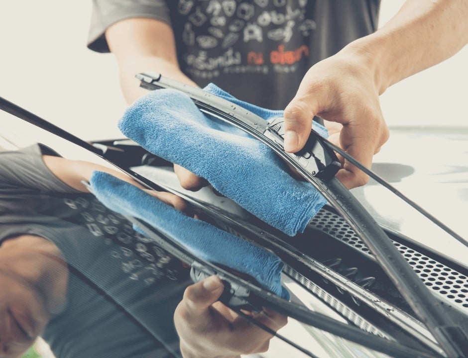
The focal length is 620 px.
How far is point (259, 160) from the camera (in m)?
0.734
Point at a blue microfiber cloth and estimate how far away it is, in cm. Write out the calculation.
Location: (223, 155)
Opposite edges: (135, 102), (316, 212)
Size in pixels = sqrt((316 - 135)**2 + (212 - 102)**2) = 212 px
Actual size ~ 25.0 cm
Distance from the camera = focal length * actual size / size in pixels = 620 * 25.0 / 212 = 73.1 cm
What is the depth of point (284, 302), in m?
0.605
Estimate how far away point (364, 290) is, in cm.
64.0
